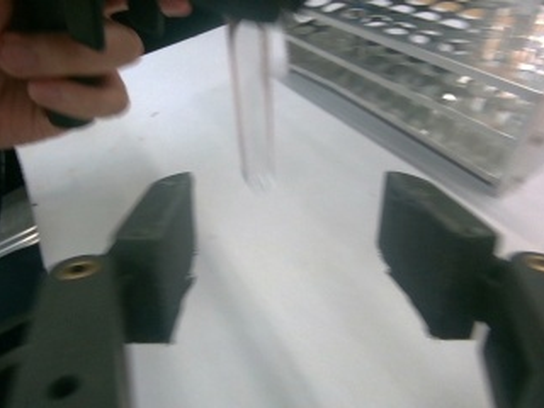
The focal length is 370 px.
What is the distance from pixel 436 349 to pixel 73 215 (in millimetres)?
259

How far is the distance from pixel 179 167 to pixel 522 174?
0.796 ft

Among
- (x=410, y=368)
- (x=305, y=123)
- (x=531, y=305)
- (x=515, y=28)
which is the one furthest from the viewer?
(x=305, y=123)

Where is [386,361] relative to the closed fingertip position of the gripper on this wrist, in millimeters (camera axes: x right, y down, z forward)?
(49, 69, 65)

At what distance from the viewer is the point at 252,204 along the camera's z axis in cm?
26.2

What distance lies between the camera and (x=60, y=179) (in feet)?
1.02

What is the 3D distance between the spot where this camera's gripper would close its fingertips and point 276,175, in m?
0.17

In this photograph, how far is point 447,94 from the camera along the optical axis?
242 mm

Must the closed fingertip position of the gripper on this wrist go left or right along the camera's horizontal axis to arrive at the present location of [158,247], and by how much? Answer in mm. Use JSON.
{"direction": "left", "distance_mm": 29}

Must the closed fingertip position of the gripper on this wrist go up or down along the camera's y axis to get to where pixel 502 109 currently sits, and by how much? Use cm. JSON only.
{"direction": "up", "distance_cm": 6.1}

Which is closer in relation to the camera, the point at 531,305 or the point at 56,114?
the point at 531,305

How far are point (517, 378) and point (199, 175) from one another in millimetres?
254

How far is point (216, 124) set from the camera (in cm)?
33.7

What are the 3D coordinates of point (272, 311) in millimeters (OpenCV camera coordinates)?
(0, 59, 203)

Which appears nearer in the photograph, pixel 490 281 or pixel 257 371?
pixel 490 281

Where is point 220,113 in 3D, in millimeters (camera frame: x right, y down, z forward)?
(-50, -87, 352)

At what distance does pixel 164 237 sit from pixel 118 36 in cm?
13.6

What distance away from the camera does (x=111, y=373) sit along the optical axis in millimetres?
51

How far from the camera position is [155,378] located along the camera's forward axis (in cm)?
18.6

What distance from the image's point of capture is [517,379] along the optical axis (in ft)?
0.20

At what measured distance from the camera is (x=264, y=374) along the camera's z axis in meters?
0.18

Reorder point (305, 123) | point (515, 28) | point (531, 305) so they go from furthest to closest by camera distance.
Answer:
point (305, 123) → point (515, 28) → point (531, 305)

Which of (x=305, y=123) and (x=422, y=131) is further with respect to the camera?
(x=305, y=123)

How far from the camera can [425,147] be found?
0.921 feet

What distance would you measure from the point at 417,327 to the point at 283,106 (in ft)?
0.75

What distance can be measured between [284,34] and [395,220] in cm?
31.1

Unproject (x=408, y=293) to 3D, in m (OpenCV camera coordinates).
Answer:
(0.033, 0.022, 0.091)
